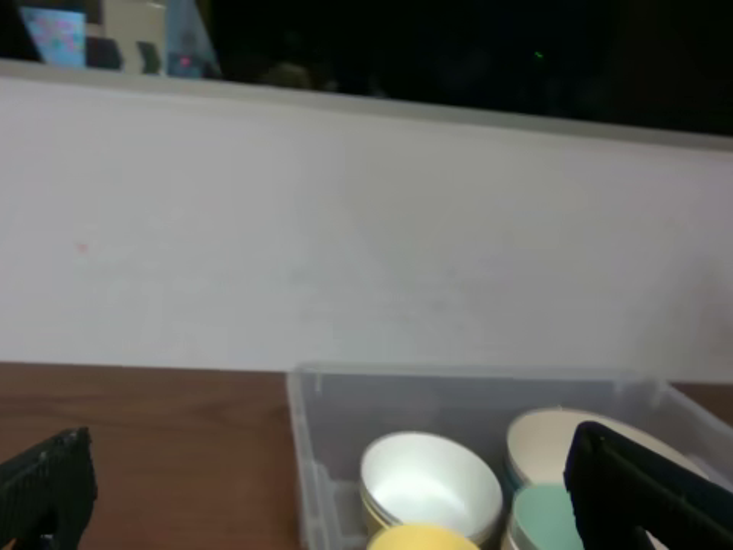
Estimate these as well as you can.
depth to the point at column 41, row 379: 595 mm.
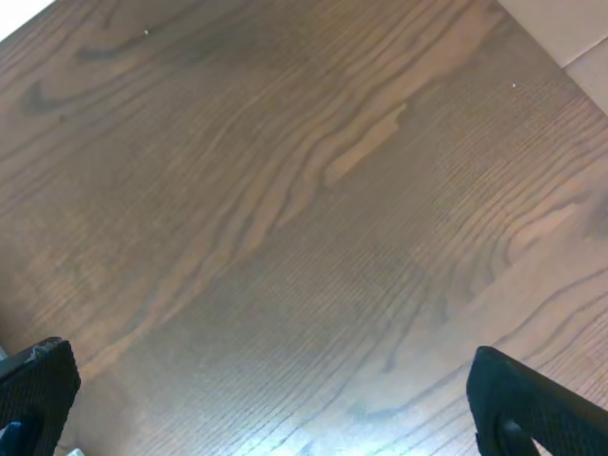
depth to the point at column 290, row 110: 432 mm.
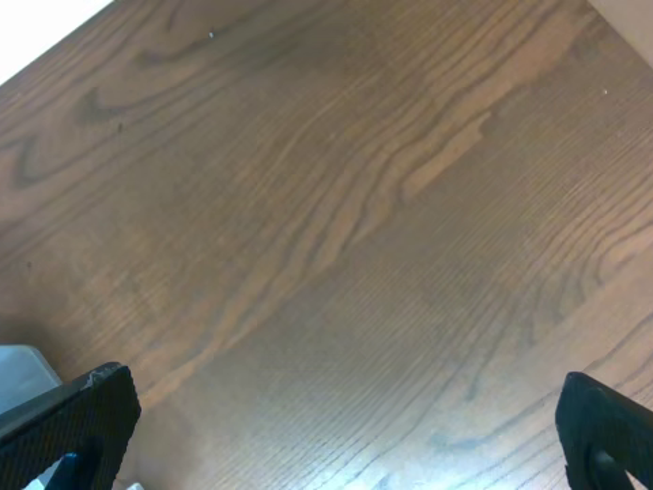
depth to the point at column 79, row 112: 445 mm.
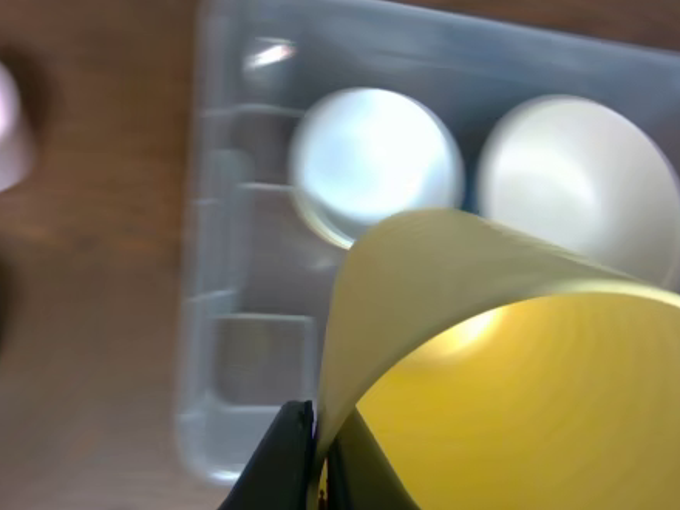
depth to the point at column 210, row 215: 261 mm.
